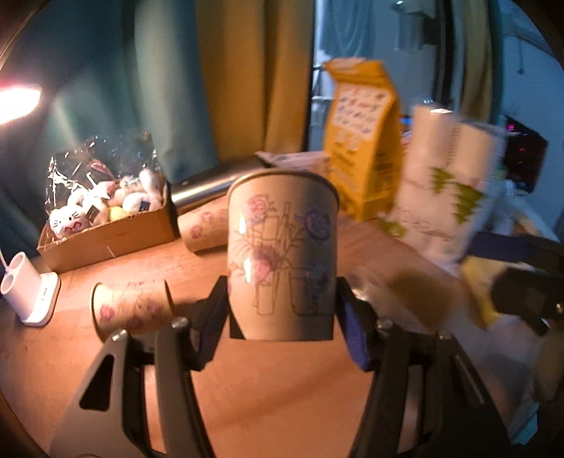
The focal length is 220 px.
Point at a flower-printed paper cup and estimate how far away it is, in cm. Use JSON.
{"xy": [282, 214], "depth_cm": 9.9}
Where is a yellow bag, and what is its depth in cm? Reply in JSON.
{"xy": [363, 131], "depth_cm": 28.6}
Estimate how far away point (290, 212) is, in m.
0.099
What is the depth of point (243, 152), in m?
0.359
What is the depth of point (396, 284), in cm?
25.1
